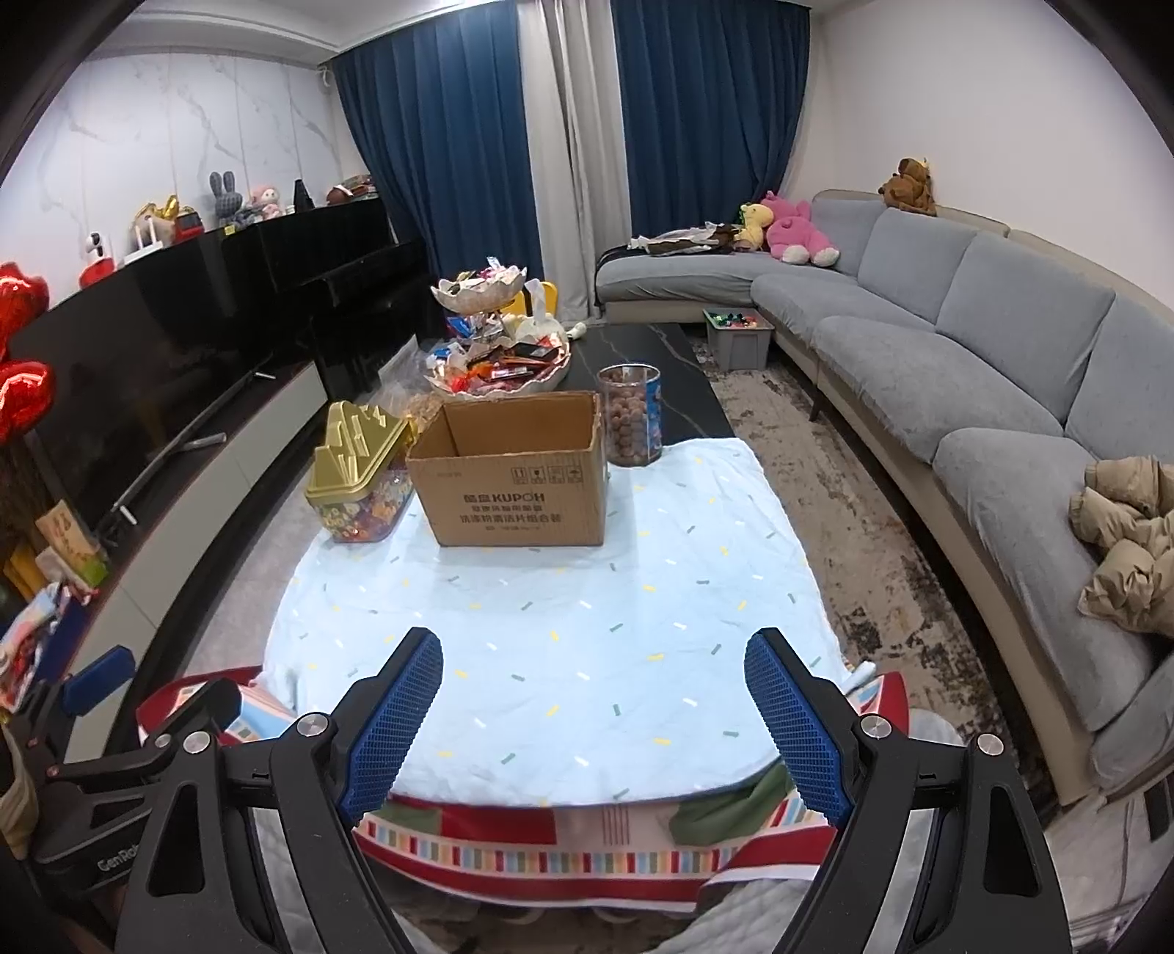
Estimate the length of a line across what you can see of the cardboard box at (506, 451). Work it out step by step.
True size: about 20.8 cm
Edges: (505, 399), (508, 545)
Size in pixels = sqrt((508 - 505)^2 + (545 - 399)^2) = 146 px
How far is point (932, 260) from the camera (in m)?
1.256
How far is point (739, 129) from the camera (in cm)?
198.4
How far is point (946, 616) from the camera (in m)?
0.834
